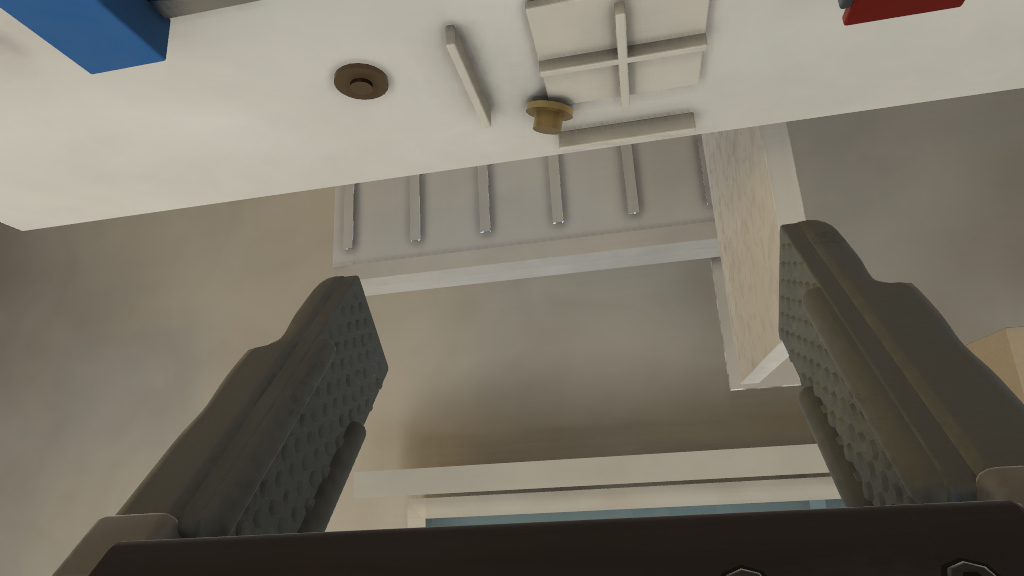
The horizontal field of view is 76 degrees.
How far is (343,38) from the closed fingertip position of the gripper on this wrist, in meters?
0.46

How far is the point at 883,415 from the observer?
0.09m

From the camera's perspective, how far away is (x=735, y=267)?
45.67 inches

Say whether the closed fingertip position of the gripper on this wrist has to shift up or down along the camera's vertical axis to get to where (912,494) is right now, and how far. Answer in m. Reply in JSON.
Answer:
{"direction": "down", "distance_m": 0.021}

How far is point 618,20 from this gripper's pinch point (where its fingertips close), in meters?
0.41

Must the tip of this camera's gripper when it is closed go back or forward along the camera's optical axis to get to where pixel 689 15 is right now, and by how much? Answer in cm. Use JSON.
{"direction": "forward", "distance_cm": 36.3}

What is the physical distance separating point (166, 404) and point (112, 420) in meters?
0.19

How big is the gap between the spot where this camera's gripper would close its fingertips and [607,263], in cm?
140.9

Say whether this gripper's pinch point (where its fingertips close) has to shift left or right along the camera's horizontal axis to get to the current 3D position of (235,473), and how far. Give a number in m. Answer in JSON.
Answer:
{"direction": "left", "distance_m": 0.055}

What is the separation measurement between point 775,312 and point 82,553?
897 mm

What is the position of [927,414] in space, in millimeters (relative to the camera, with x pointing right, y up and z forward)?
(53, -16, 83)

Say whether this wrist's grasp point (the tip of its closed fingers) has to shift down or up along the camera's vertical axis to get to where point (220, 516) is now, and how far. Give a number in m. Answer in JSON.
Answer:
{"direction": "down", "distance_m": 0.029}

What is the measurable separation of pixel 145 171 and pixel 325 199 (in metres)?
1.44

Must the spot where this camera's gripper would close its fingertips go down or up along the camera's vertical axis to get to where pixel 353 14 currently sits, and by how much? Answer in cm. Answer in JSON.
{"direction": "up", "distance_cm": 21.6}

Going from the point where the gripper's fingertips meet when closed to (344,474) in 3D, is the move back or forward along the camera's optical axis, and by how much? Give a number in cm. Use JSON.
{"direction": "back", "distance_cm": 2.3}

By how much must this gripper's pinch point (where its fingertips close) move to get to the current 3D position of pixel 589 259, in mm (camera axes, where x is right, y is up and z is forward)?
(167, 70, 1357)

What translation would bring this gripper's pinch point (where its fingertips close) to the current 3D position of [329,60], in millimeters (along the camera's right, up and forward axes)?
(-169, 198, 405)

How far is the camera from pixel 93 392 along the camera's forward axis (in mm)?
2109

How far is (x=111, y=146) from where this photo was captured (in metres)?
0.67

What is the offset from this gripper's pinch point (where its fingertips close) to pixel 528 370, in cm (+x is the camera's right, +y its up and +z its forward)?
(3.4, -23.1, 169.5)
